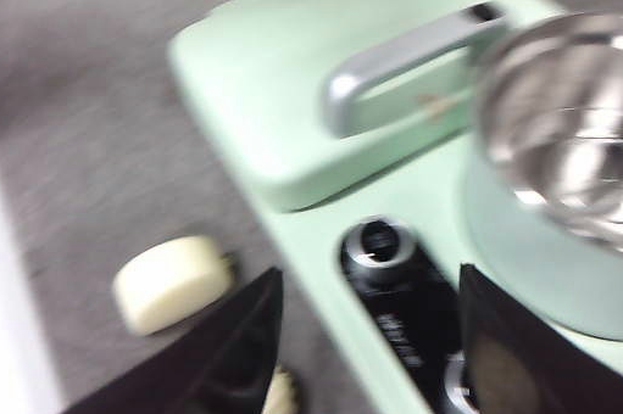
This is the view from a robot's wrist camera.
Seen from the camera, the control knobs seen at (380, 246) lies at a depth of eleven inches.
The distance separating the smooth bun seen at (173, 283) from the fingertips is nine inches.
